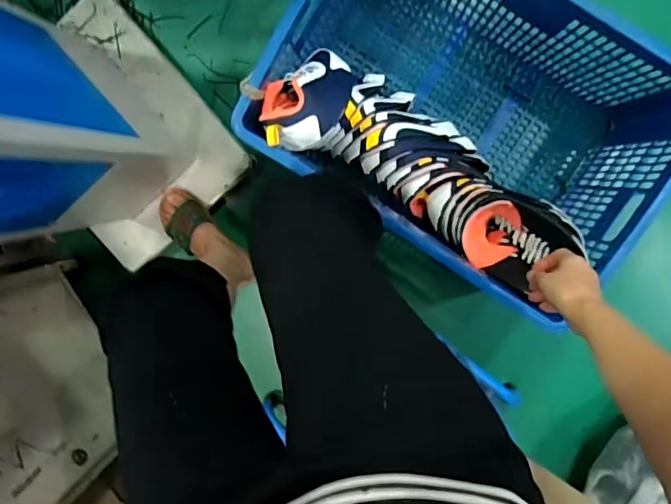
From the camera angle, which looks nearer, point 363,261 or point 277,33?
point 363,261

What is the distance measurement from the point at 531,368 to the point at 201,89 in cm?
88.7

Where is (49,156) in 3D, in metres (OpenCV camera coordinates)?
(-0.331, -0.111, 0.578)

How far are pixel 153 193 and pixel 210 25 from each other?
1.181 ft

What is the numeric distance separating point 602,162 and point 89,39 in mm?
1010

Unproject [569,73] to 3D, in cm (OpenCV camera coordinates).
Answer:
(41.3, -31.7, 87.5)

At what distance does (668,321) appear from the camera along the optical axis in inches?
72.59

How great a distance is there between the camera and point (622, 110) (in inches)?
36.46

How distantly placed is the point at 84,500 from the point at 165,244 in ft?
1.654

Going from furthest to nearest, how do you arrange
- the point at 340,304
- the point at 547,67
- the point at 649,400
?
1. the point at 547,67
2. the point at 340,304
3. the point at 649,400

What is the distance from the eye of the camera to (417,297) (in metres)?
1.048

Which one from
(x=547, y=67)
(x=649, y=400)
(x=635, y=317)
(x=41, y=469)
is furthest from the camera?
(x=635, y=317)

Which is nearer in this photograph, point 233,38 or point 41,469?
point 41,469

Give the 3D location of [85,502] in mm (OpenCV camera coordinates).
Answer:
(-468, 470, 931)

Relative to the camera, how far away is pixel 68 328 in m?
0.931

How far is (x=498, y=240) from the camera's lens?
91.4cm

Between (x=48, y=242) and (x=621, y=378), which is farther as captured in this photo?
(x=48, y=242)

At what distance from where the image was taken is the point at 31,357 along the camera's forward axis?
2.714 feet

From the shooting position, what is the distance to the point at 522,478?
1.445ft

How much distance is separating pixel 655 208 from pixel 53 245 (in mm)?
1112

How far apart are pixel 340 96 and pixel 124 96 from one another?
46.0 cm

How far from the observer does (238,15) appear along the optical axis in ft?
3.298

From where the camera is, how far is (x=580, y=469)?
1.011 meters
